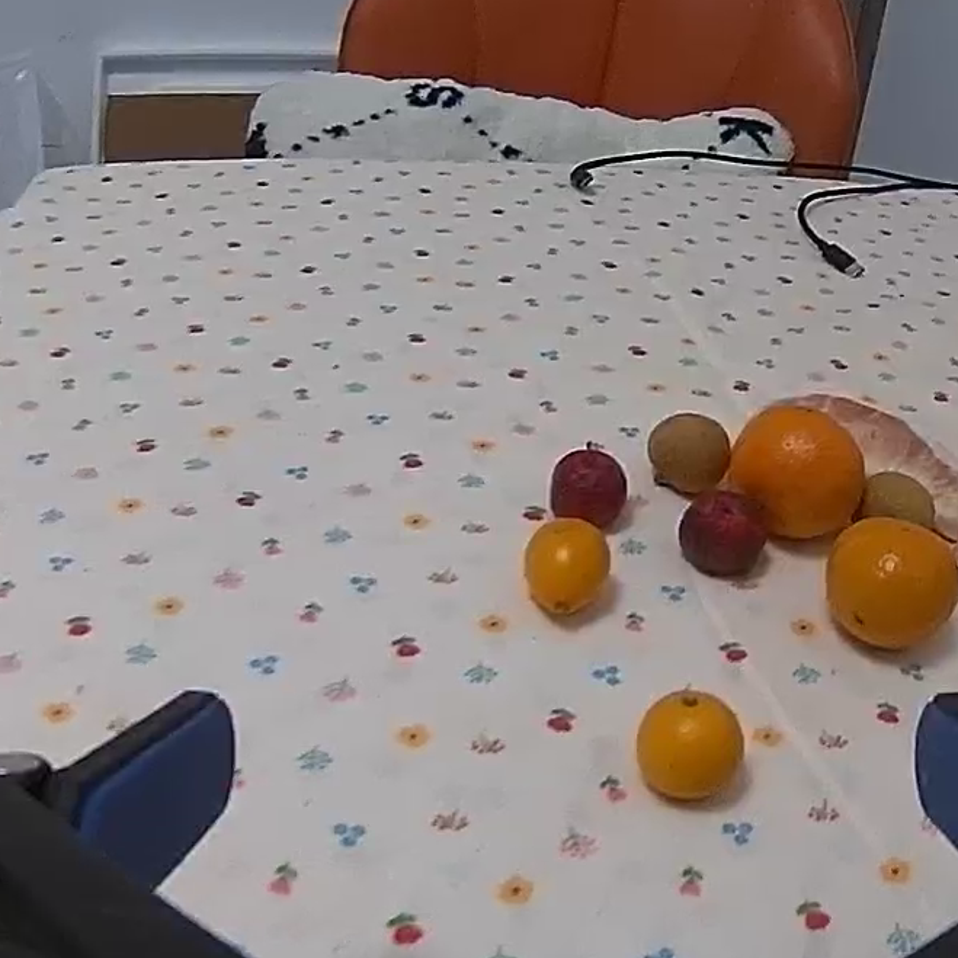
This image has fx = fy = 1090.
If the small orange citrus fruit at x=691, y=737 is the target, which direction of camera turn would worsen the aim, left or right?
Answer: left
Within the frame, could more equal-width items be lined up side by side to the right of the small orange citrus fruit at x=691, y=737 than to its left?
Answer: no
